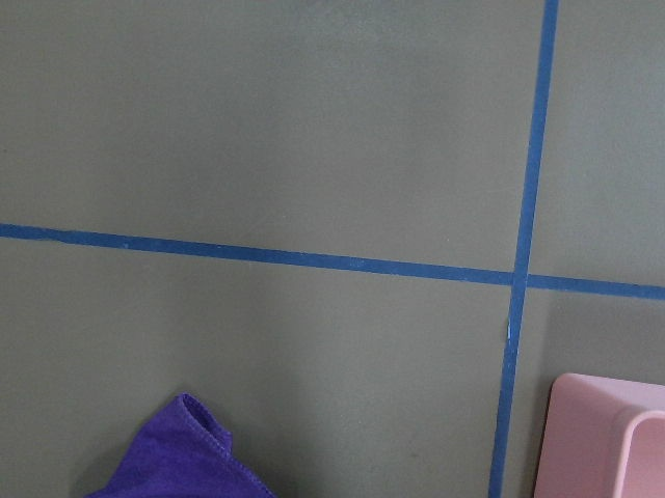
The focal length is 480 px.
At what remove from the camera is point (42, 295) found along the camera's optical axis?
1.147 ft

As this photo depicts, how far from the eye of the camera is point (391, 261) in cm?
35.3

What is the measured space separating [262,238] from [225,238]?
0.03m

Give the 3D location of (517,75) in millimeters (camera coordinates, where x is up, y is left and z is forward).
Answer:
(125, -134, 349)

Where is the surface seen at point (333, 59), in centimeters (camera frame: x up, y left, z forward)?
(13.6, 0.1, 34.6)

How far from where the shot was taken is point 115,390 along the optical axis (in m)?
0.35

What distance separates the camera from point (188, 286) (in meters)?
0.35

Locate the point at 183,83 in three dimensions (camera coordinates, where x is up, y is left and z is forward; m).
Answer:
(0.118, 0.108, 0.345)

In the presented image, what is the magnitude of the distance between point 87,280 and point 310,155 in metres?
0.19

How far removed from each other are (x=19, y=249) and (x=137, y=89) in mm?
145

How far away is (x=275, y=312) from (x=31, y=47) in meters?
0.26

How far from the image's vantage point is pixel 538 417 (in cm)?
36.0

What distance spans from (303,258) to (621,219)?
237 millimetres

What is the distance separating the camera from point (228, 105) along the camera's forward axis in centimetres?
34.6

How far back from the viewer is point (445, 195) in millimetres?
352

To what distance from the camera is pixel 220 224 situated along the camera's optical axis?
35.0 cm

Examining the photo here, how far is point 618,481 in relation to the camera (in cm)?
25.7

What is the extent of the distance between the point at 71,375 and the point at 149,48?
245mm
